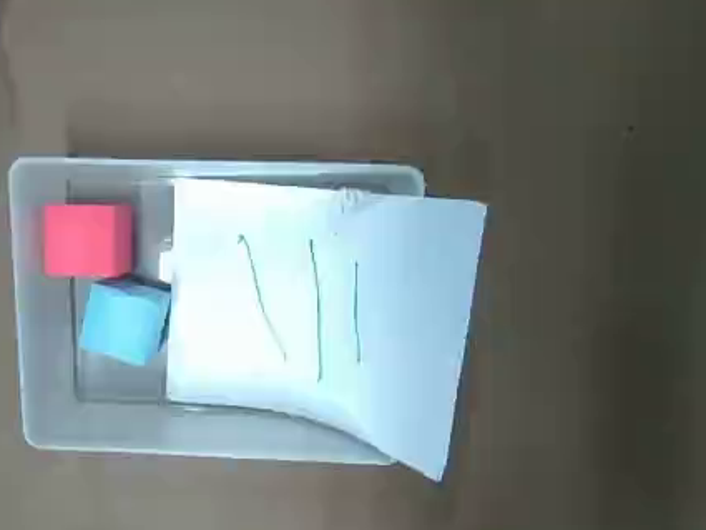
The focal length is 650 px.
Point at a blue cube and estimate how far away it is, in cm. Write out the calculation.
Pixel: (123, 321)
Edges: (118, 361), (133, 278)
Size in the image = sqrt((133 - 118)^2 + (361 - 278)^2) = 84 px
True size: about 7.9 cm
Depth = focal length * true size / size in the image = 650 * 7.9 / 84 = 61.1 cm
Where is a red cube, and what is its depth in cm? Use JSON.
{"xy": [88, 240], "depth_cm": 54.6}
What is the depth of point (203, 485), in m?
0.660
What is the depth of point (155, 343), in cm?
59.1
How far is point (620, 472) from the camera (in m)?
0.635
